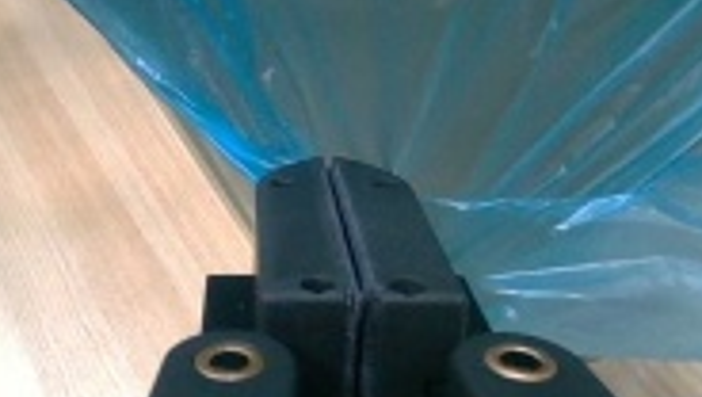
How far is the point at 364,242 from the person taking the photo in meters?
0.092

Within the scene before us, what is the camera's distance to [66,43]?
0.360m

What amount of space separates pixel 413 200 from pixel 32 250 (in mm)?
231

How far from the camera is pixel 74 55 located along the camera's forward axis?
35.5cm

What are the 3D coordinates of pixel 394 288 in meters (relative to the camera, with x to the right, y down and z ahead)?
(0.004, 0.009, 0.084)

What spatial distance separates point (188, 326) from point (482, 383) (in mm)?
214

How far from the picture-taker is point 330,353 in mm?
82

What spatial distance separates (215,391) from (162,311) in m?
0.216

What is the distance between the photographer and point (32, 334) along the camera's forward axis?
27.9 cm

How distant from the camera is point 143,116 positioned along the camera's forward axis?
12.95 inches

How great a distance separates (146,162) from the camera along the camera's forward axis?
1.034 ft

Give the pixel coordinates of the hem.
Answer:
[616, 120]

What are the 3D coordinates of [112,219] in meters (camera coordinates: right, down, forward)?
(-0.090, 0.008, 0.302)

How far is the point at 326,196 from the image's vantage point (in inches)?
4.30
